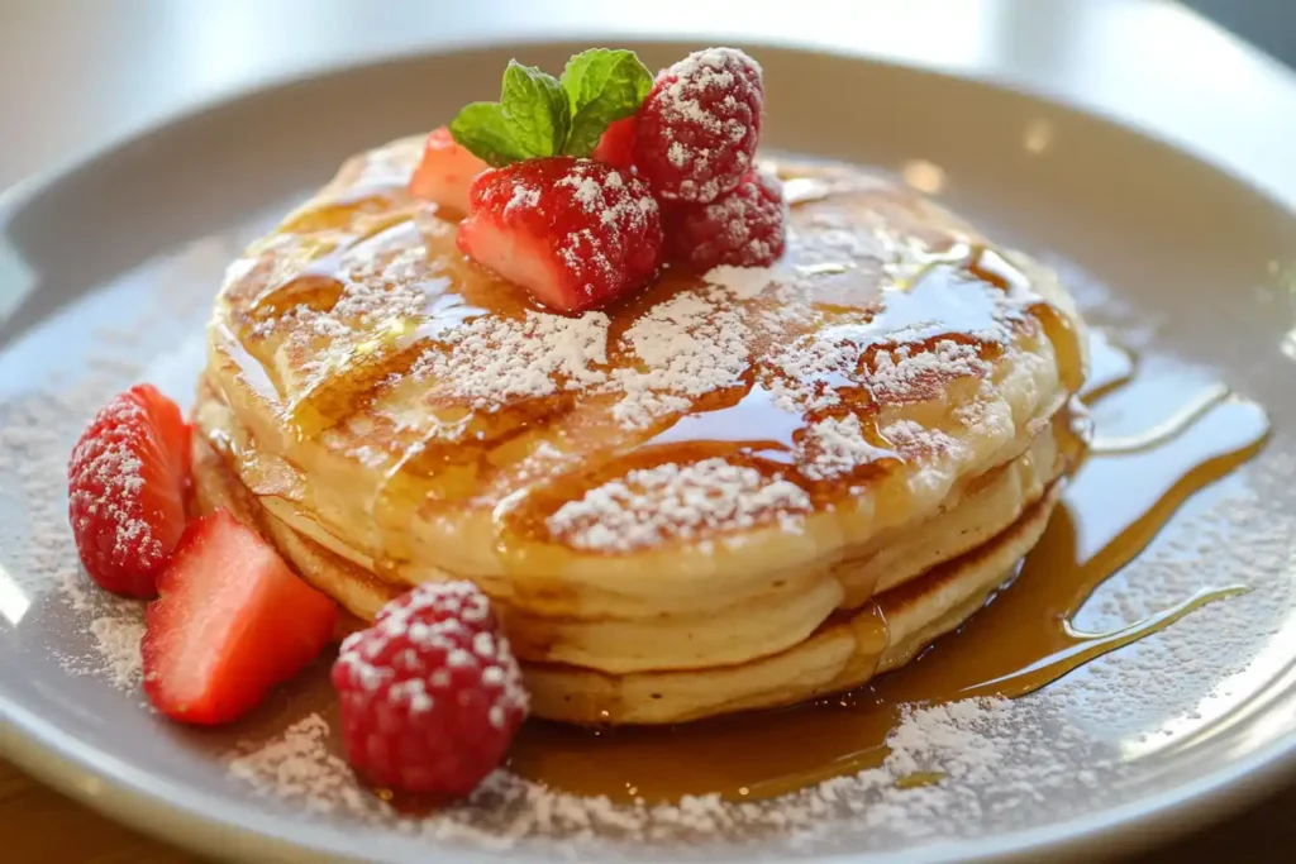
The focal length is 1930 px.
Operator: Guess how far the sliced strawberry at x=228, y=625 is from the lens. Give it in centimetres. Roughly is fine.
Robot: 22 cm
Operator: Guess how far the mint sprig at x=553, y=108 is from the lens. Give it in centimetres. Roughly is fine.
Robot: 24 cm
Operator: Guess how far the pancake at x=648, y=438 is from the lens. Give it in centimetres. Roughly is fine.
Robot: 23 cm
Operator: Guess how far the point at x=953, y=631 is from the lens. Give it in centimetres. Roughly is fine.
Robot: 25 cm
